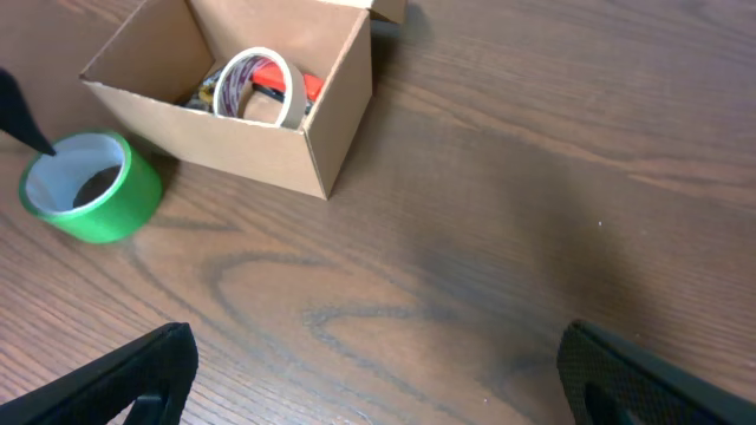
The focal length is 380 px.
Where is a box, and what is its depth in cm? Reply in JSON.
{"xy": [180, 37], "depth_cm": 36.4}
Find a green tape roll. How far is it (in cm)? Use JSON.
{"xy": [100, 220], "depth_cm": 31.3}
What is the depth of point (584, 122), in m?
0.378
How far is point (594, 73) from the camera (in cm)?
40.6
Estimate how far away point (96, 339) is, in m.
0.300
